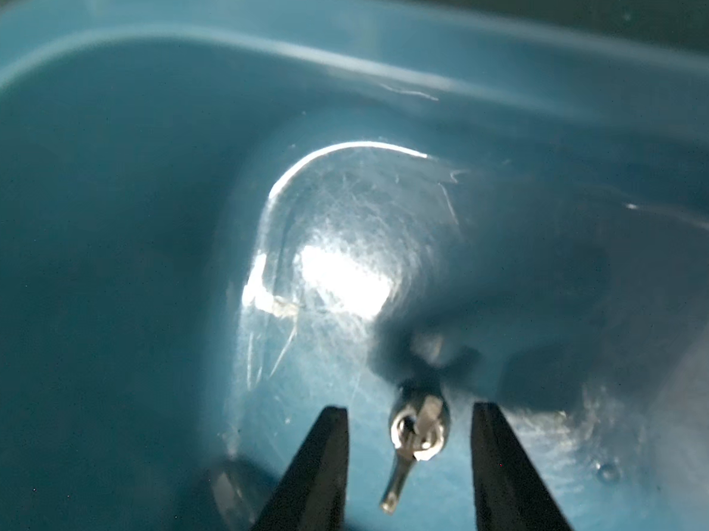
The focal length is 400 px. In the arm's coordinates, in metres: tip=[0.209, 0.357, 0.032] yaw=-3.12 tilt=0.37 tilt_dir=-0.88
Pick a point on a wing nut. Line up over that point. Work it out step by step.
Wing nut: pixel (416, 430)
Spot straight below the gripper: (416, 392)
Offset right in the picture ≈ 0.001 m
Offset up in the picture ≈ -0.009 m
Picture right, in the arm's axes = (cos(yaw), sin(yaw)) = (cos(-3.12), sin(-3.12)) = (-1.000, -0.022)
Picture up, in the arm's axes = (-sin(yaw), cos(yaw)) = (0.022, -1.000)
Move = offset right × picture right + offset up × picture up = 0.001 × (-1.000, -0.022) + (-0.009) × (0.022, -1.000) = (-0.001, 0.009) m
Target = tip + move = (0.209, 0.357) + (-0.001, 0.009) = (0.208, 0.366) m
Distance to move = √((-0.001)² + 0.009²) = 0.009 m
Lined up to begin with (within 0.02 m)? 0.009 < 0.02, so yes
